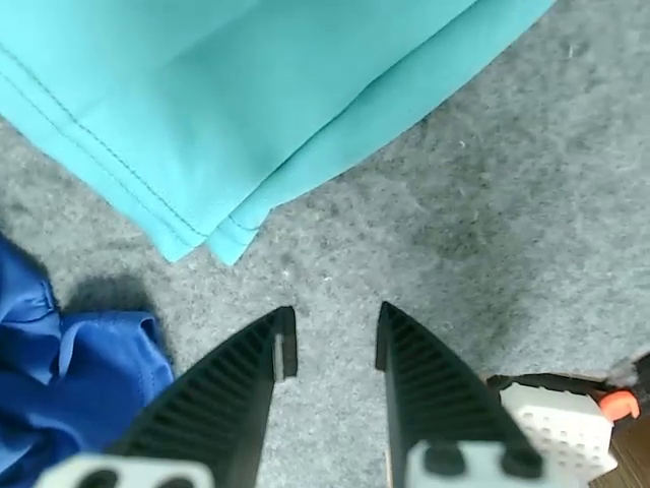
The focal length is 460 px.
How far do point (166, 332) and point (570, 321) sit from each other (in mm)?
189

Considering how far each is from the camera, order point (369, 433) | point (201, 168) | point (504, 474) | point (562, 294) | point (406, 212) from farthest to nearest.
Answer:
point (369, 433), point (562, 294), point (406, 212), point (201, 168), point (504, 474)

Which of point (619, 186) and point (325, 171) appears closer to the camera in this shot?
point (325, 171)

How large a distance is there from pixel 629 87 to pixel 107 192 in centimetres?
18.8

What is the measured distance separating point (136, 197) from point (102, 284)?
0.055 meters

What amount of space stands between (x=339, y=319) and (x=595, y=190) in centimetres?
11.9

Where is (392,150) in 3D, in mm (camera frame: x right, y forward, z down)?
(26, 171, -35)

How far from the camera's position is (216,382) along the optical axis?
0.325ft

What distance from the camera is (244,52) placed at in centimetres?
13.7

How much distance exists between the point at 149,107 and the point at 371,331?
0.436 feet

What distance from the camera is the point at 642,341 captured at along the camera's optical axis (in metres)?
0.232

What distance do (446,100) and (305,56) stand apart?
56 mm

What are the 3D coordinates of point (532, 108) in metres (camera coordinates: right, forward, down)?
(0.076, 0.168, -0.050)

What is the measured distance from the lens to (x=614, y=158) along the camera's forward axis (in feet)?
0.592

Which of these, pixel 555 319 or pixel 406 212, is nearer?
pixel 406 212

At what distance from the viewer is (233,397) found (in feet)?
0.316

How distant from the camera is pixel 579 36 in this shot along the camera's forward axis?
0.514ft

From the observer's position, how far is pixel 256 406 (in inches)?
3.94

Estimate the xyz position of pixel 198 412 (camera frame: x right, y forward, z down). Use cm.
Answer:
(-2.5, 9.1, 3.3)

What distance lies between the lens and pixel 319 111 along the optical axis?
0.143m

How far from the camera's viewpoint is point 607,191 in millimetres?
187

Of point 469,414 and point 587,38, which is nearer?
point 469,414

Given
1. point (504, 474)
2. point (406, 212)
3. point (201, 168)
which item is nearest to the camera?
point (504, 474)
